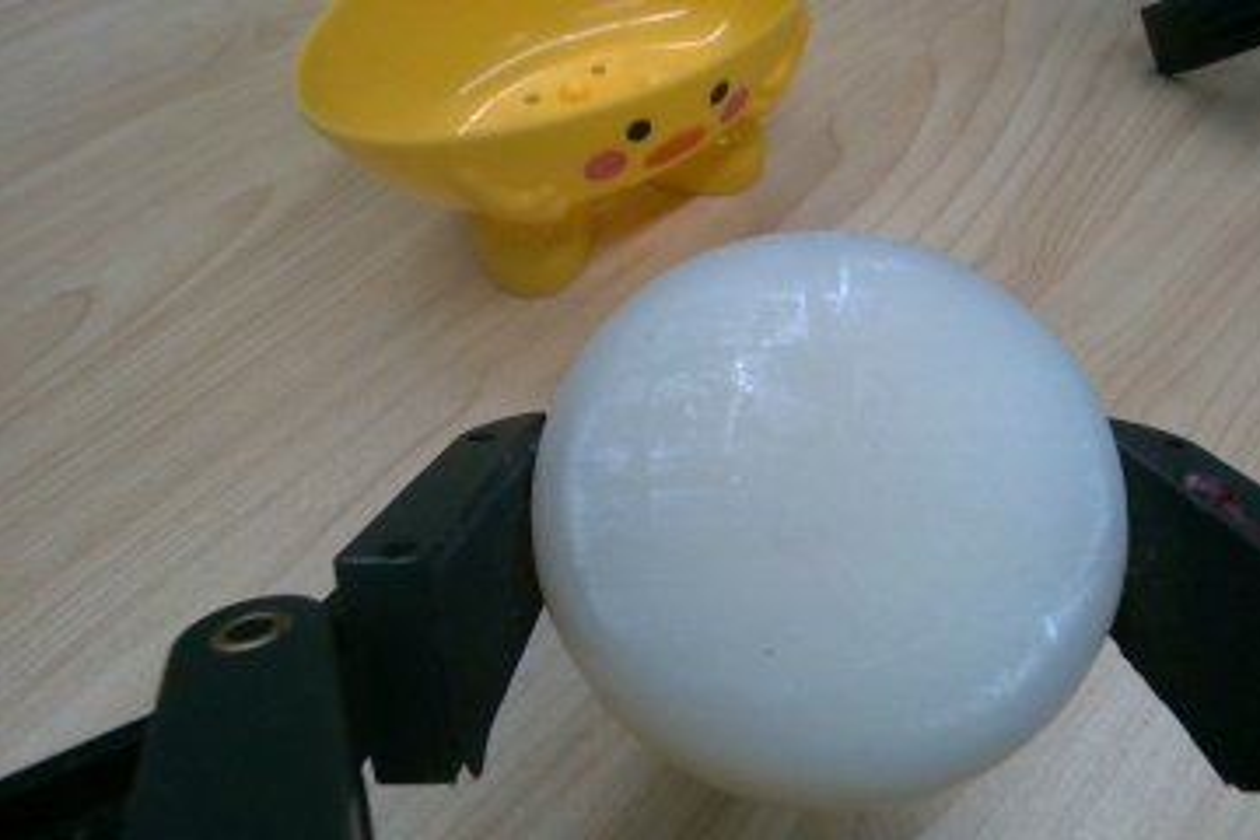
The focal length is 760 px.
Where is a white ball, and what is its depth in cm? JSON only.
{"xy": [827, 491], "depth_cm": 7.8}
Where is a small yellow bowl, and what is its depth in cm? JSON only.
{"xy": [484, 131], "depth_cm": 14.3}
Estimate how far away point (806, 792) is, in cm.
7.2
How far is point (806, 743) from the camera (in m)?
0.071
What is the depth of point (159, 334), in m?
0.185
